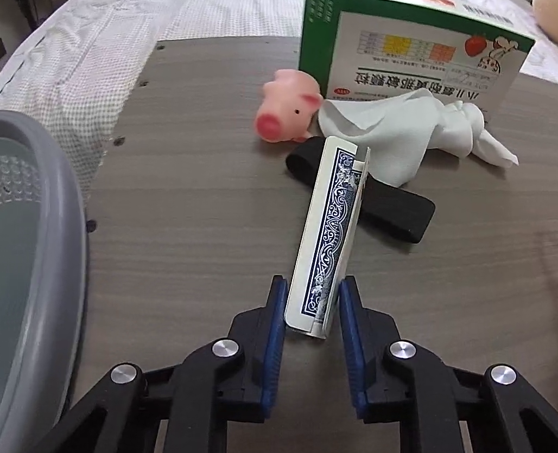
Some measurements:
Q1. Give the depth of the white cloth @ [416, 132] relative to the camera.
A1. About 15.1 cm from the camera.

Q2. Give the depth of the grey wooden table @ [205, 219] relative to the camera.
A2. About 16.0 cm from the camera.

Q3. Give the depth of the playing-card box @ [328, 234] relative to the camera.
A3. About 12.8 cm from the camera.

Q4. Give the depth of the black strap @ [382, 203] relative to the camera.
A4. About 14.8 cm from the camera.

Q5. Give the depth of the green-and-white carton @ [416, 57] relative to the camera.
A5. About 16.2 cm from the camera.

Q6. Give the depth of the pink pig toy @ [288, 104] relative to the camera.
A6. About 15.8 cm from the camera.

